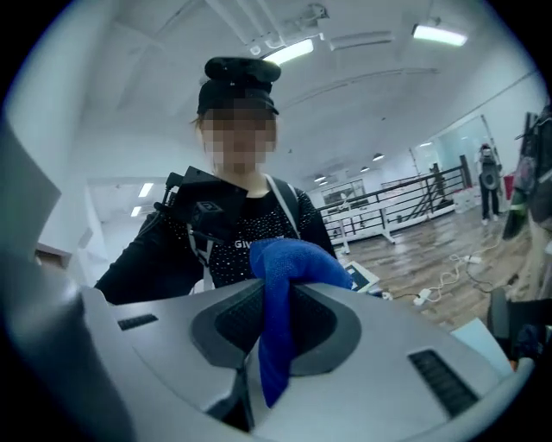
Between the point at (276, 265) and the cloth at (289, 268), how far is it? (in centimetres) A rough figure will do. 1 centimetre
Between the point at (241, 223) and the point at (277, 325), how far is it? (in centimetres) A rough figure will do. 26 centimetres
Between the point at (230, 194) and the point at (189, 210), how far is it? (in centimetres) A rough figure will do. 9 centimetres
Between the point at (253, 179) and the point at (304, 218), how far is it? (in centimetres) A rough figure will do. 18 centimetres
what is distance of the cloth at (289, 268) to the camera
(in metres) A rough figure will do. 0.09 metres
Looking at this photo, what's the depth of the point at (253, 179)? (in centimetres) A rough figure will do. 34 centimetres
